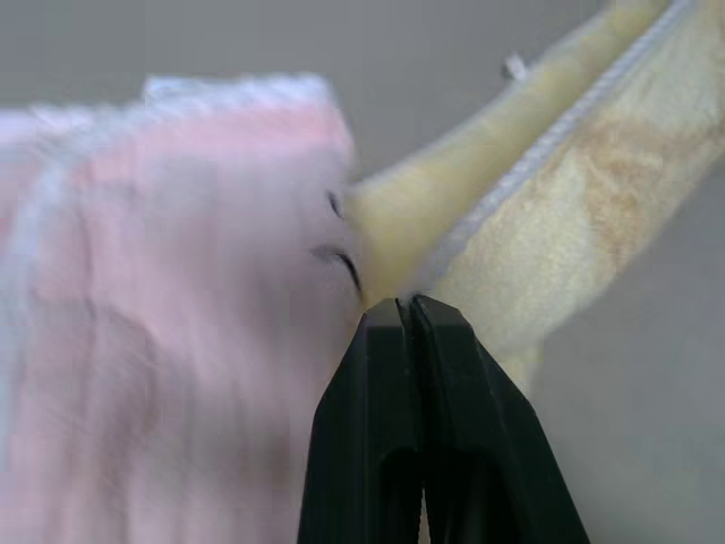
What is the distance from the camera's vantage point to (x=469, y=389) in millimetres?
65

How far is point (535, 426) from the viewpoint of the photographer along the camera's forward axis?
0.211ft

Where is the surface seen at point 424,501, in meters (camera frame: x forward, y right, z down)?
(0.070, 0.010, 0.036)

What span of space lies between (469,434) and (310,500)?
2.2 cm

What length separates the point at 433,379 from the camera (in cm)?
6.8

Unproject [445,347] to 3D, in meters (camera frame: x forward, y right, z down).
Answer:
(0.072, 0.013, 0.012)

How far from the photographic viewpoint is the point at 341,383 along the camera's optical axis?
2.66 inches

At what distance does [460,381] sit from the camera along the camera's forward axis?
66 millimetres

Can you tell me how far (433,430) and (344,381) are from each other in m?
0.015

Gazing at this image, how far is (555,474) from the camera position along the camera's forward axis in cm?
5.9

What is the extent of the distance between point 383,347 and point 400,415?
0.044 ft

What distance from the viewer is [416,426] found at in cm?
6.0

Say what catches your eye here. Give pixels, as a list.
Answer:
- yellow cloth (566, 227)

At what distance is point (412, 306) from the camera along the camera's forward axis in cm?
9.1

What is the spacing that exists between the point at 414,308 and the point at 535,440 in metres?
0.034
